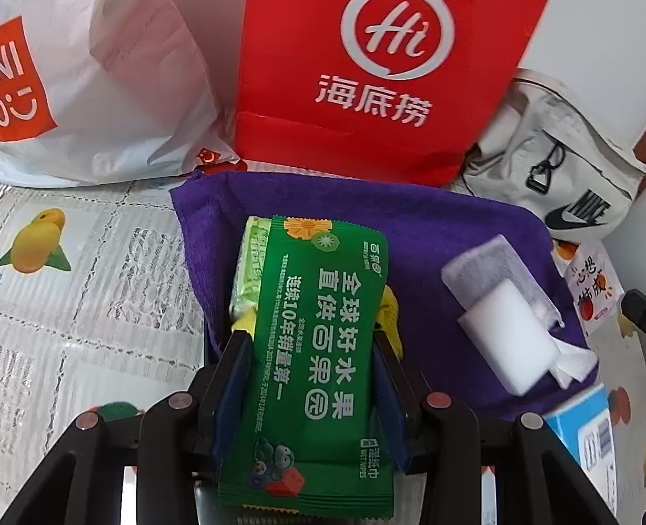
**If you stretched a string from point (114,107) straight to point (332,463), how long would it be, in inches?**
Looks like 9.0 in.

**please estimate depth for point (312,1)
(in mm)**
Roughly 171 mm from the viewpoint.

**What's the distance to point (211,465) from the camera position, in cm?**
Roughly 6.1 cm from the viewpoint.

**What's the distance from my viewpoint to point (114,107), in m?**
The camera is 0.161 m from point (114,107).

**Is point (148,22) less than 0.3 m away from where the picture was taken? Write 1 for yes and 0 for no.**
1

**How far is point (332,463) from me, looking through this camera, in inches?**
Maybe 3.4 in.

